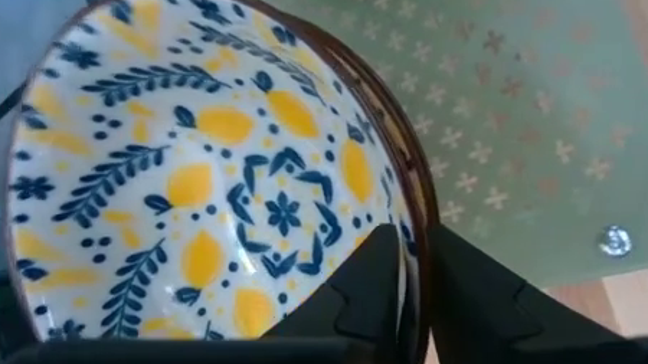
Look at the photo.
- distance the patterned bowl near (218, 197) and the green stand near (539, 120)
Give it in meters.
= 0.105
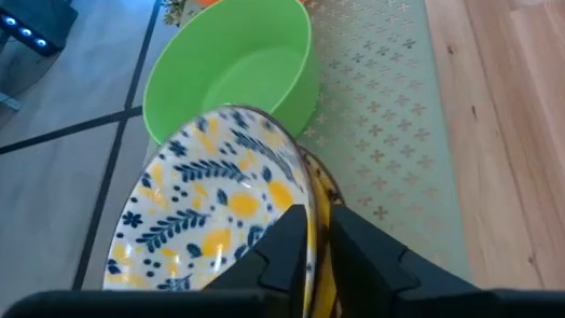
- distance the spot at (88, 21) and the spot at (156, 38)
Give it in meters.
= 1.053
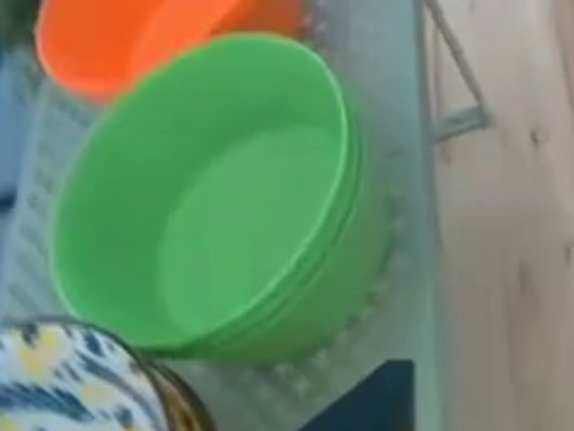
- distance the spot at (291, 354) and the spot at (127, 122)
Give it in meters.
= 0.111
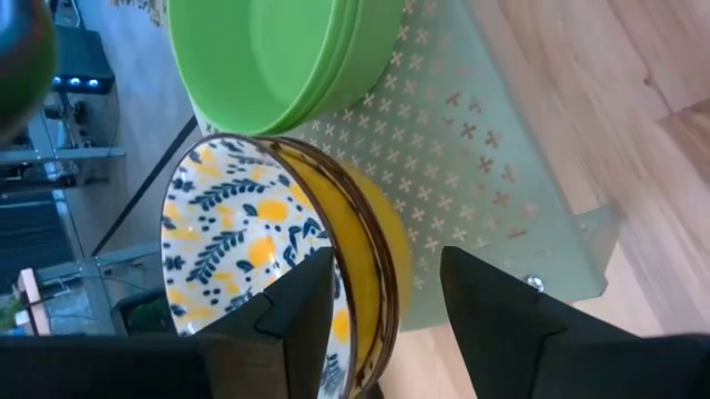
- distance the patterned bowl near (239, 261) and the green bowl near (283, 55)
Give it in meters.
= 0.114
